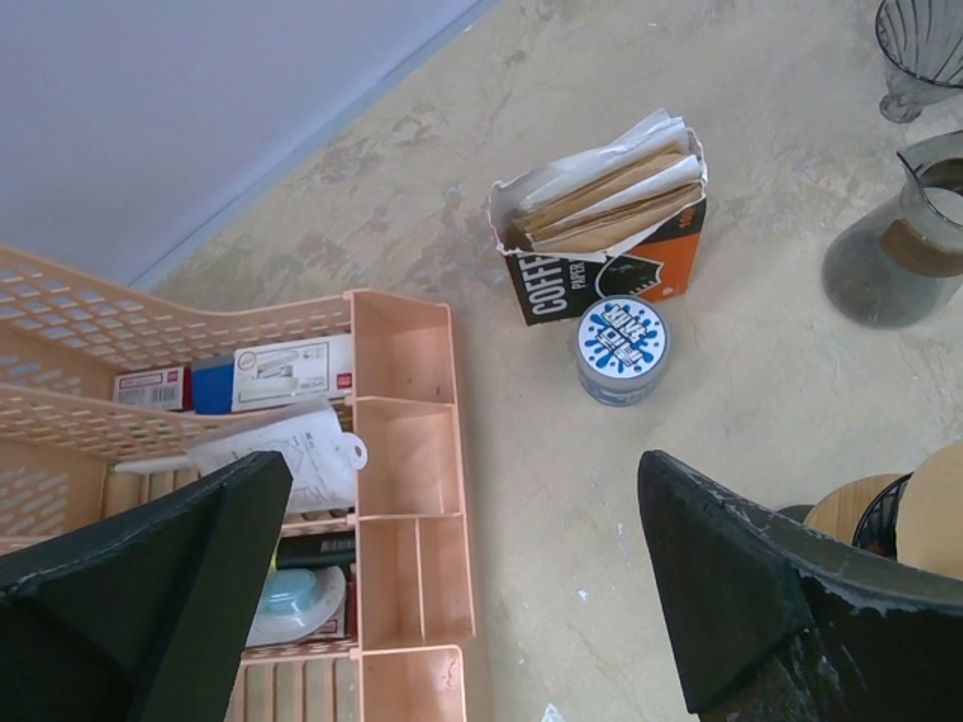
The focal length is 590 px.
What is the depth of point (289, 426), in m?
0.40
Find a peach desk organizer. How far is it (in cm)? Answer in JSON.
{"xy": [75, 330], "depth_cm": 43.8}
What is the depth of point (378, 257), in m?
0.54
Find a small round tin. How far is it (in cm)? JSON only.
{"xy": [623, 337], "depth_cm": 40.4}
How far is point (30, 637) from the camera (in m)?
0.07
